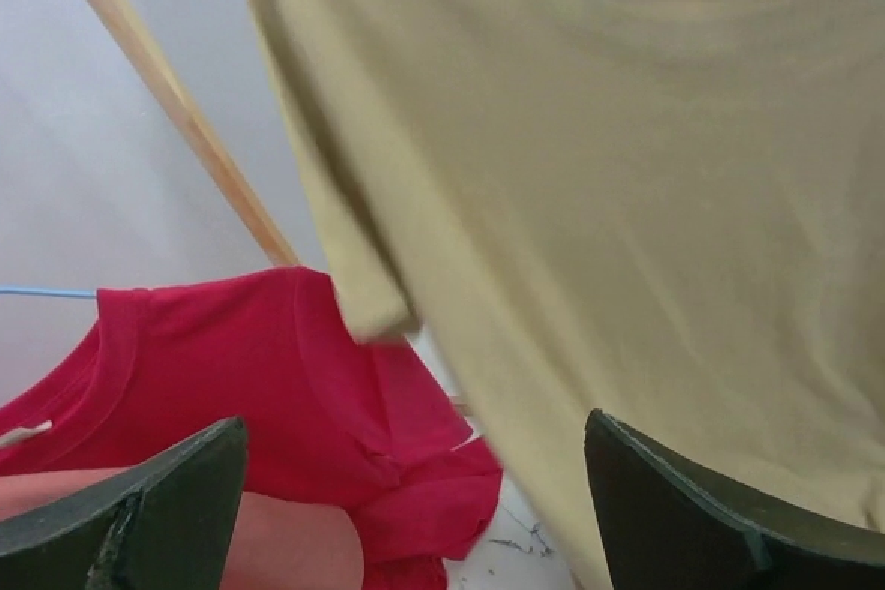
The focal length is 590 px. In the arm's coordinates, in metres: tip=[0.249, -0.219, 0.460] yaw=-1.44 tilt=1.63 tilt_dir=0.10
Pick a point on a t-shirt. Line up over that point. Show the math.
T-shirt: at (357, 433)
Going straight down, the gripper lands: below the image
Offset right in the image ≈ -0.150 m
Offset up in the image ≈ 0.198 m
Image right, in the arm's axes = (cos(yaw), sin(yaw)) = (cos(-1.44), sin(-1.44)) = (0.130, -0.991)
Image up, in the arm's axes = (-sin(yaw), cos(yaw)) = (0.991, 0.130)
Move = offset right * image right + offset up * image up = -0.150 * (0.130, -0.991) + 0.198 * (0.991, 0.130) = (0.177, 0.174) m
Goal = tip + move = (0.249, -0.219) + (0.177, 0.174) = (0.426, -0.045) m
Length of the move = sqrt(0.177^2 + 0.174^2) = 0.248 m
Lined up to begin with (within 0.02 m)? 0.248 >= 0.02, so no
